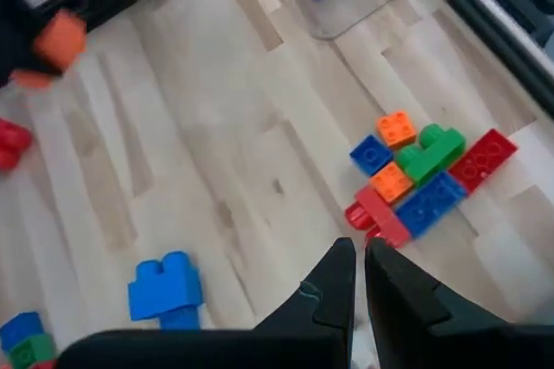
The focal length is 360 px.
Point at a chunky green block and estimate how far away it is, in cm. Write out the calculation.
Position in the image: (441, 142)
Edge pixels: (407, 175), (455, 130)
Apparent size = sqrt((455 - 407)^2 + (175 - 130)^2) = 66 px
True size: about 6.4 cm
Depth = focal length * true size / apparent size = 360 * 6.4 / 66 = 34.9 cm
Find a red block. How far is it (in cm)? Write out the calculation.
Position in the image: (492, 148)
Edge pixels: (459, 182), (505, 138)
Apparent size = sqrt((505 - 459)^2 + (182 - 138)^2) = 64 px
True size: about 6.2 cm
Depth = focal length * true size / apparent size = 360 * 6.2 / 64 = 34.9 cm
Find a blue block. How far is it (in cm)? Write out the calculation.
Position in the image: (370, 155)
Edge pixels: (359, 168), (383, 143)
Apparent size = sqrt((383 - 359)^2 + (168 - 143)^2) = 35 px
True size: about 3.5 cm
Depth = focal length * true size / apparent size = 360 * 3.5 / 35 = 36.0 cm
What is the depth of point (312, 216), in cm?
37.9
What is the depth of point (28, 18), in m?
0.261
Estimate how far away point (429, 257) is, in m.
0.346
